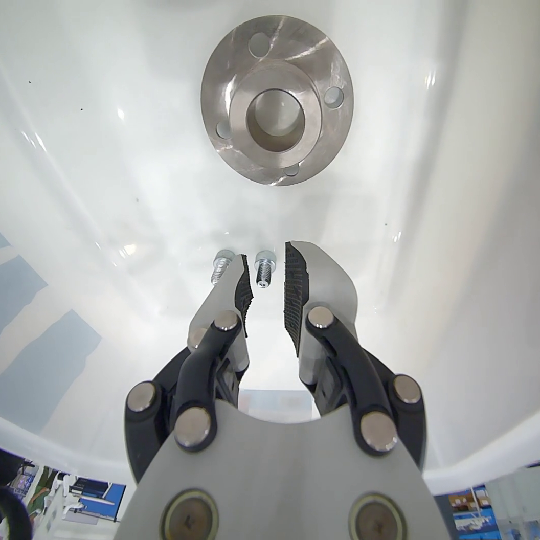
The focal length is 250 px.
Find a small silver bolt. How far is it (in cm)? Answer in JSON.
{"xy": [266, 259], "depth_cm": 14.0}
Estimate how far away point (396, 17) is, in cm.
7.5
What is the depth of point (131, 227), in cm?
13.8
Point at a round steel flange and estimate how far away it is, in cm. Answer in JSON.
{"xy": [297, 92], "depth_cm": 7.2}
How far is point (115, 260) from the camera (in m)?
0.156
